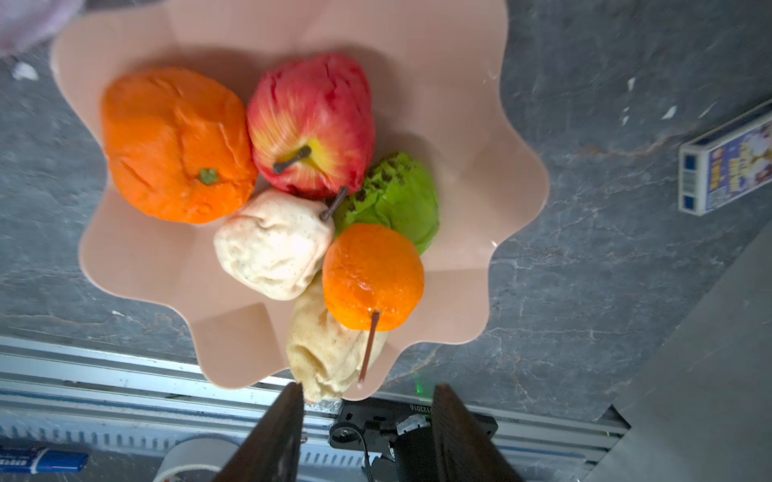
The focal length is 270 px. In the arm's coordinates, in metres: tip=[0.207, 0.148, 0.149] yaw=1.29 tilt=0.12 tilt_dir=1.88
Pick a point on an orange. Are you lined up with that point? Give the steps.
Orange: pixel (374, 268)
Going straight down, the gripper lands at: (358, 322)
Offset right in the image: about 0.008 m
Offset up in the image: about 0.025 m
Image right, in the arm's axes = (cos(yaw), sin(yaw)) = (cos(1.29), sin(1.29)) = (0.277, 0.961)
Image up, in the arm's axes = (-sin(yaw), cos(yaw)) = (-0.961, 0.277)
Move = offset right * image right + offset up * image up = 0.008 * (0.277, 0.961) + 0.025 * (-0.961, 0.277) = (-0.022, 0.015) m
New position = tip + move = (0.207, 0.148) + (-0.022, 0.015) = (0.185, 0.163) m
Distance to move = sqrt((-0.022)^2 + 0.015^2) = 0.027 m
Lined up (within 0.02 m)? 0.027 >= 0.02, so no
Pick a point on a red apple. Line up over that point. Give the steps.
Red apple: pixel (309, 111)
Going straight down, the gripper lands at: (358, 322)
Offset right in the image: about -0.017 m
Offset up in the image: about 0.086 m
Image right, in the arm's axes = (cos(yaw), sin(yaw)) = (cos(1.29), sin(1.29)) = (0.277, 0.961)
Image up, in the arm's axes = (-sin(yaw), cos(yaw)) = (-0.961, 0.277)
Move = offset right * image right + offset up * image up = -0.017 * (0.277, 0.961) + 0.086 * (-0.961, 0.277) = (-0.087, 0.007) m
New position = tip + move = (0.207, 0.148) + (-0.087, 0.007) = (0.120, 0.155) m
Distance to move = sqrt((-0.087)^2 + 0.007^2) = 0.087 m
Already lined up (within 0.02 m)? 0.087 >= 0.02, so no
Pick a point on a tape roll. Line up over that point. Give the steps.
Tape roll: pixel (199, 454)
Going straight down, the gripper lands at: (358, 322)
Offset right in the image: about -0.159 m
Offset up in the image: about -0.215 m
Image right, in the arm's axes = (cos(yaw), sin(yaw)) = (cos(1.29), sin(1.29)) = (0.277, 0.961)
Image up, in the arm's axes = (-sin(yaw), cos(yaw)) = (-0.961, 0.277)
Move = offset right * image right + offset up * image up = -0.159 * (0.277, 0.961) + (-0.215) * (-0.961, 0.277) = (0.163, -0.212) m
New position = tip + move = (0.207, 0.148) + (0.163, -0.212) = (0.370, -0.064) m
Distance to move = sqrt(0.163^2 + (-0.212)^2) = 0.267 m
Already lined up (within 0.02 m)? 0.267 >= 0.02, so no
